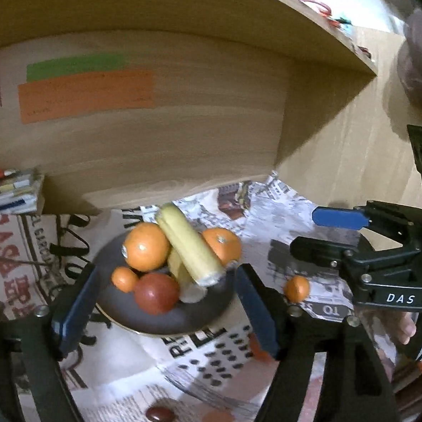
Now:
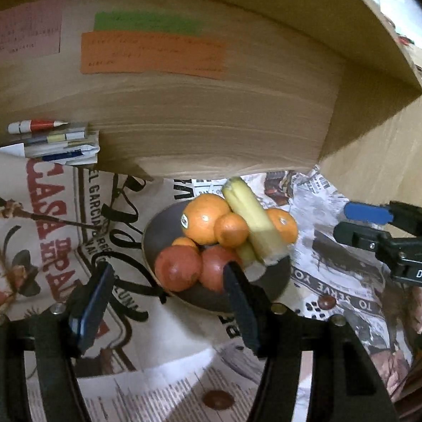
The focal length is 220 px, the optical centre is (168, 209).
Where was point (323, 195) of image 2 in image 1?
[284, 200]
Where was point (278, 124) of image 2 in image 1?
[223, 139]
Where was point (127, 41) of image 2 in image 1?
[57, 87]
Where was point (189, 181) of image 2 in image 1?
[137, 209]
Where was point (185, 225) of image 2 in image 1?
[125, 254]
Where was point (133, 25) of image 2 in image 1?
[61, 70]
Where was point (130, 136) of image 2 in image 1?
[74, 175]
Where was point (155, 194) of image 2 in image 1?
[104, 226]
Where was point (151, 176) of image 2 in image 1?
[99, 209]
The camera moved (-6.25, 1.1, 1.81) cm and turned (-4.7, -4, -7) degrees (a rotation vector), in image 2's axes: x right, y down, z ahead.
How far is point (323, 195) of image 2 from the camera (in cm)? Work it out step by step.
In image 1: (284, 200)
Lens distortion: too large to triangulate
Depth ≈ 43.6 cm
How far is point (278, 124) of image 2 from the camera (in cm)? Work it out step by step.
In image 1: (223, 139)
Lens distortion: too large to triangulate
Depth ≈ 36.7 cm
